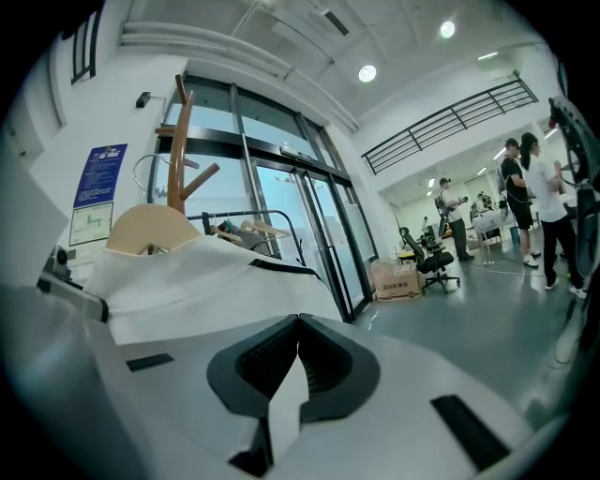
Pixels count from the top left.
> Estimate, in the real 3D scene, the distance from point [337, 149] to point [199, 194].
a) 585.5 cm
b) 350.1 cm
b) 350.1 cm
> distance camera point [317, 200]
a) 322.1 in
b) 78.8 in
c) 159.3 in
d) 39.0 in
b) 78.8 in
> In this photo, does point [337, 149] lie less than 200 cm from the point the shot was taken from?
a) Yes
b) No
b) No
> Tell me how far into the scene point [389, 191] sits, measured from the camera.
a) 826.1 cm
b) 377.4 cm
b) 377.4 cm
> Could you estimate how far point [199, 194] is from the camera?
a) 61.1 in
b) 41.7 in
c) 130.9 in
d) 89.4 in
b) 41.7 in
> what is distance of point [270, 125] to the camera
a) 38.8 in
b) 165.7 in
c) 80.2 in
c) 80.2 in
